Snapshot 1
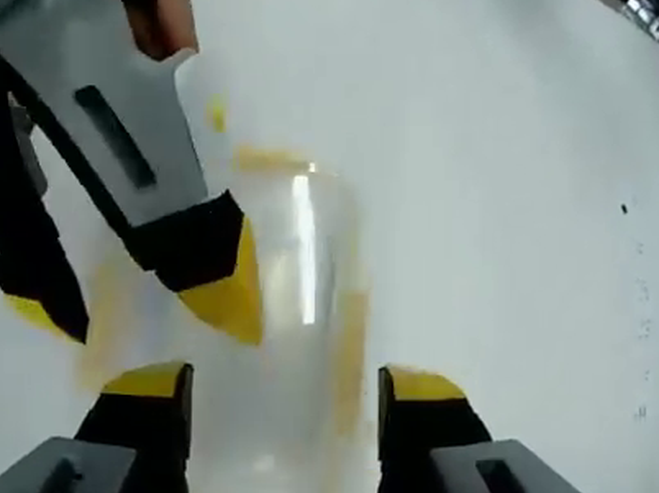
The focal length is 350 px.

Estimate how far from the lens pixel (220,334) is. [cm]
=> 19.7cm
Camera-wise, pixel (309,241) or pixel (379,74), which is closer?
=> Pixel (309,241)
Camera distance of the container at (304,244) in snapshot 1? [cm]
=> 21.8cm
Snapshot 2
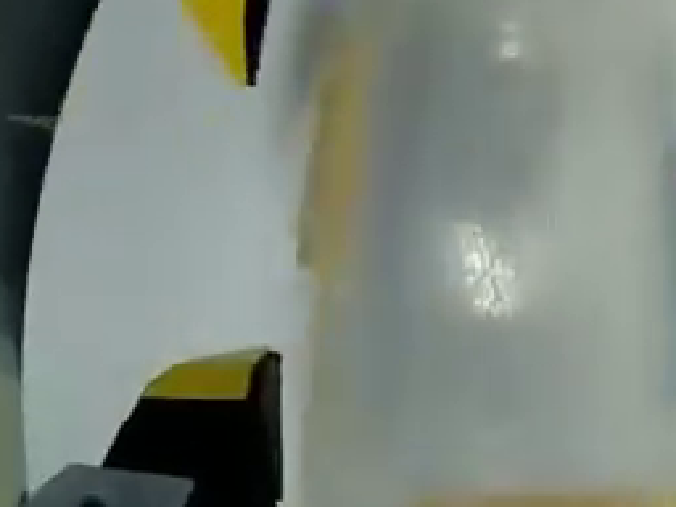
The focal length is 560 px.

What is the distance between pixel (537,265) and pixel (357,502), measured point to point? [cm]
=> 10.9cm
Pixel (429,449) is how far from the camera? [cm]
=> 18.6cm
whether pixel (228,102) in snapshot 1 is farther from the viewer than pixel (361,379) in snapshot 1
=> Yes
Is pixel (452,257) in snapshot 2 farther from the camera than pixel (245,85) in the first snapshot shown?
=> No
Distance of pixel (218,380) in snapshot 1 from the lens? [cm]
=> 18.9cm
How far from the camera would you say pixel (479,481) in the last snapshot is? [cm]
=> 18.0cm
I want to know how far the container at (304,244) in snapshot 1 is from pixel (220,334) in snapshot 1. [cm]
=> 7.6cm
